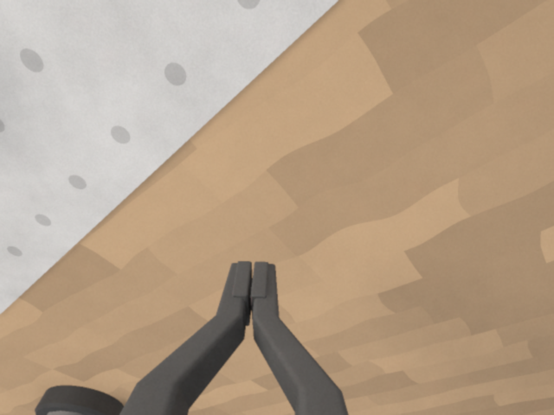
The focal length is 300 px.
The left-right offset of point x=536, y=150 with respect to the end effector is 5.2 inches right.
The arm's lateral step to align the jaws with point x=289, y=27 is 0.5 inches right.
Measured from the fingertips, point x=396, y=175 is 3.6 inches away.
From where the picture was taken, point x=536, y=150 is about 5.7 inches away.
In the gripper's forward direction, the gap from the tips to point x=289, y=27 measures 2.2 inches.
